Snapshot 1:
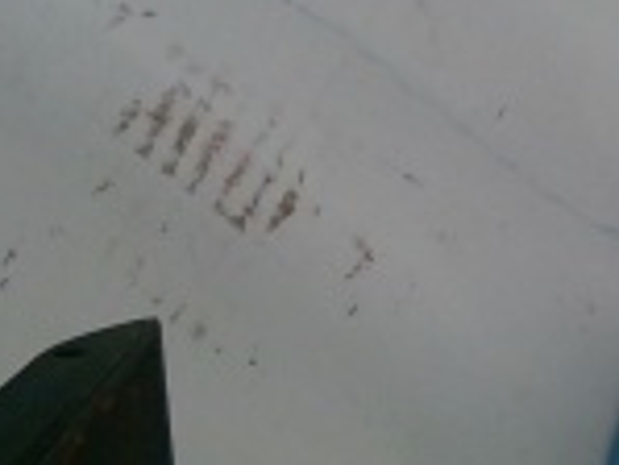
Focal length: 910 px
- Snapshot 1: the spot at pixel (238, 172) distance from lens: 0.338 meters.
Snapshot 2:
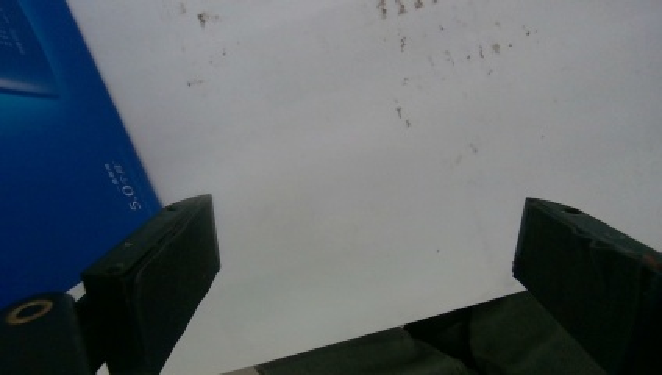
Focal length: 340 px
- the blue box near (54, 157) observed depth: 0.168 meters.
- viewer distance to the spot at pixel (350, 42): 0.225 meters.
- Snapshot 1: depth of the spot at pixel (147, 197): 0.344 meters.
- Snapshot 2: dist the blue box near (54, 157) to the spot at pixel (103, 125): 0.050 meters.
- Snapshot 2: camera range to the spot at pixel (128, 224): 0.205 meters.
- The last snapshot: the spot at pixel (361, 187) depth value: 0.246 meters.
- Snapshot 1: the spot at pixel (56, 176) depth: 0.351 meters.
